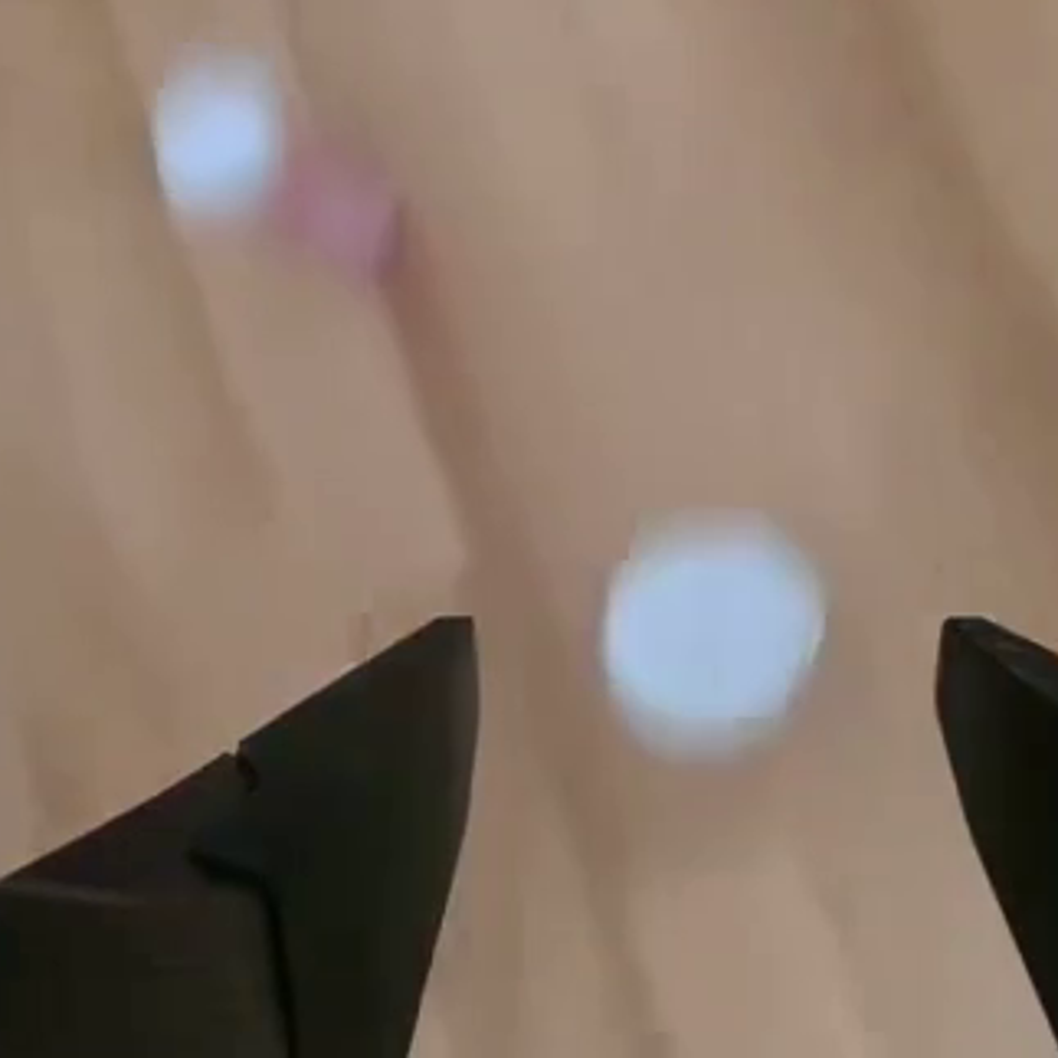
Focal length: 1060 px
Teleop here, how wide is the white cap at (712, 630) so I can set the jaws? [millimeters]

~49 millimeters

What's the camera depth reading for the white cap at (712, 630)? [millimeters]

~240 millimeters

